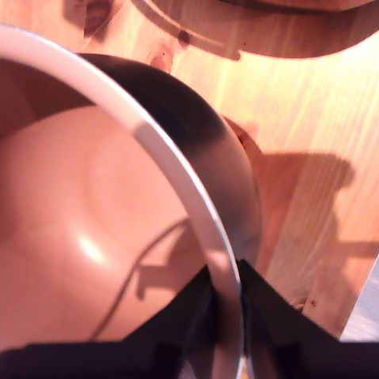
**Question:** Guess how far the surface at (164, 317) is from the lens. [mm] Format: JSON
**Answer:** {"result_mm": 91}

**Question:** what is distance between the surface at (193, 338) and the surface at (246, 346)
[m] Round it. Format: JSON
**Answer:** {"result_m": 0.03}

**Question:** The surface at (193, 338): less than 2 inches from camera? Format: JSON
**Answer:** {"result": false}

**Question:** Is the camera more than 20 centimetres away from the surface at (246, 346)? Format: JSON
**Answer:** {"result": false}

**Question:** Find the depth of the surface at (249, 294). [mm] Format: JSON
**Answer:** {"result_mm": 102}

